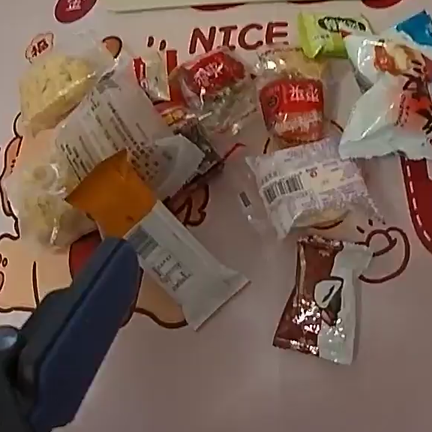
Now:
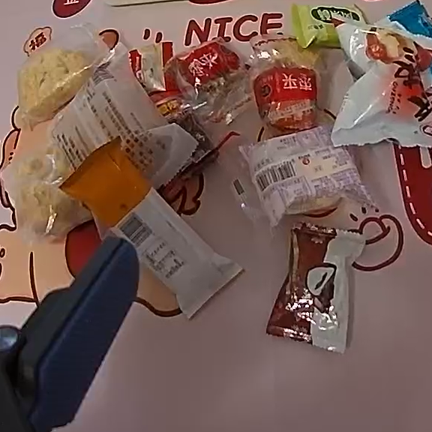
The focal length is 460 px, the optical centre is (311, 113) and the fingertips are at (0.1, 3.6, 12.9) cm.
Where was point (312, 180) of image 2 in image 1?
[320, 193]
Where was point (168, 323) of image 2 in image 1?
[173, 334]
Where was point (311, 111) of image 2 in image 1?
[318, 122]
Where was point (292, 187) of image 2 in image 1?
[299, 200]
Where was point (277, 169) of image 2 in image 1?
[284, 182]
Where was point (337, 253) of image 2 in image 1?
[344, 266]
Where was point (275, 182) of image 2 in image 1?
[283, 195]
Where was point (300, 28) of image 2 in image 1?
[306, 37]
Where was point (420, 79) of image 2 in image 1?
[427, 91]
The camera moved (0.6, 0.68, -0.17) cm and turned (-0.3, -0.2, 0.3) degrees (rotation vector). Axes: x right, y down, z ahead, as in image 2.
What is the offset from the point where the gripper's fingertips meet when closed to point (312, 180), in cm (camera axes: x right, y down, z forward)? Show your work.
In image 1: (320, 193)
Lens distortion: too large to triangulate
Depth ~ 29.0 cm
Right of the camera = (x - centre x) * depth / focal length = (312 - 311) * 29.0 / 460 = 0.1 cm
Down from the camera = (y - centre y) * depth / focal length = (180 - 113) * 29.0 / 460 = 4.2 cm
Offset = (right, down, depth) - fingertips = (0.1, 4.2, 29.0) - (0.1, 3.6, 12.9) = (0.0, 0.6, 16.1) cm
Between the fingers? no
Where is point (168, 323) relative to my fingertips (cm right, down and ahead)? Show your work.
In image 1: (173, 334)
Lens distortion: too large to triangulate
Depth ~ 28.5 cm
Right of the camera ~ -10.0 cm
Down from the camera ~ 14.6 cm
Offset = (right, down, depth) - fingertips = (-10.0, 14.6, 28.5) - (0.1, 3.6, 12.9) = (-10.1, 11.0, 15.6) cm
Between the fingers? no
